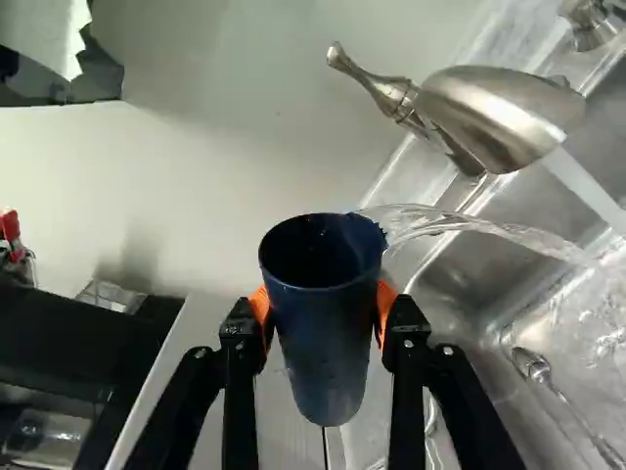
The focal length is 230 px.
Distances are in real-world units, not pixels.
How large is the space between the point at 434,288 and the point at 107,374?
0.517m

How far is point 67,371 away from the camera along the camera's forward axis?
312 millimetres

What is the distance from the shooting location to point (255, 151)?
41.0 centimetres

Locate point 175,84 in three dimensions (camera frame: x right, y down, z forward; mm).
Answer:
(-222, -243, 350)

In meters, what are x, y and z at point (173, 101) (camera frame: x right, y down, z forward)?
(-0.231, -0.224, 0.361)

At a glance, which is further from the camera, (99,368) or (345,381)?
(99,368)

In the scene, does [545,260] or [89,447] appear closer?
[89,447]

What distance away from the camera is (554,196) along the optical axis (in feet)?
1.047

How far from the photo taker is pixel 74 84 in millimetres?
255

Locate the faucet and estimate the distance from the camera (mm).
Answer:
(499,112), 124 mm

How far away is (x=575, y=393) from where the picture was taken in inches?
11.71

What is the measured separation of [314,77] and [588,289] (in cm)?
51.9

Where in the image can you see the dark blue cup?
[325, 353]

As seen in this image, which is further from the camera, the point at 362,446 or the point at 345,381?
the point at 362,446

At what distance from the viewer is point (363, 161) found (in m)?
0.432

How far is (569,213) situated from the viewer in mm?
332

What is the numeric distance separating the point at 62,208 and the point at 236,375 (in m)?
0.567

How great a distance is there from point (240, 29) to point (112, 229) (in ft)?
1.406

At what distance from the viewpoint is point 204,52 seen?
1.090ft
